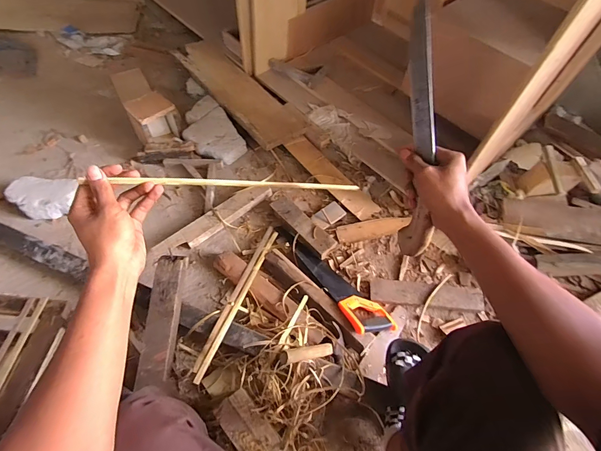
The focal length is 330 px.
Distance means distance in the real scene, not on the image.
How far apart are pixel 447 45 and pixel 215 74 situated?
2.759ft

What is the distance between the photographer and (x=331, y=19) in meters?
1.460

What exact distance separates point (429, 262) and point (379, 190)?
0.969 feet

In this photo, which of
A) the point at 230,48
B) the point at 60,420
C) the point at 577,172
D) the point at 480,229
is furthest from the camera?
the point at 230,48

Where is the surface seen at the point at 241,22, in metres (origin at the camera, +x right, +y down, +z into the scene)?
(-0.213, -0.734, 1.211)

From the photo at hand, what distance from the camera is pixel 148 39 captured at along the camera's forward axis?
150.6cm

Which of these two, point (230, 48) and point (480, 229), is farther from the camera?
point (230, 48)

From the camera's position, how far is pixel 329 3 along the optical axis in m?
1.414

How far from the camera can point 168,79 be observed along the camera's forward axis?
4.477 feet

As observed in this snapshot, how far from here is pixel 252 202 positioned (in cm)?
106.4

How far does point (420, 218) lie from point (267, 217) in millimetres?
652

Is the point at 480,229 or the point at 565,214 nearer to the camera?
the point at 480,229

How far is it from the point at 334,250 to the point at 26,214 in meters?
0.931

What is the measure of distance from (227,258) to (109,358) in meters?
0.627

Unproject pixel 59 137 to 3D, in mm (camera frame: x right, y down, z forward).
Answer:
(-877, -321, 1221)

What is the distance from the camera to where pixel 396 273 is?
100.4 cm

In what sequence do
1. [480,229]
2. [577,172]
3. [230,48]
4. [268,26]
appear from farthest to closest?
1. [230,48]
2. [268,26]
3. [577,172]
4. [480,229]

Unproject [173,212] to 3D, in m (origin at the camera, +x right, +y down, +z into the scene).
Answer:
(-0.412, -0.040, 1.082)

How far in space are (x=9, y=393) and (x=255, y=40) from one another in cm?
124.4

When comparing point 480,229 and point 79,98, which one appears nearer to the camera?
point 480,229

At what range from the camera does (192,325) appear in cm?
85.6

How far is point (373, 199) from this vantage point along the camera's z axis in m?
1.134

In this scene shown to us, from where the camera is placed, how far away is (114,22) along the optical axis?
1.591m
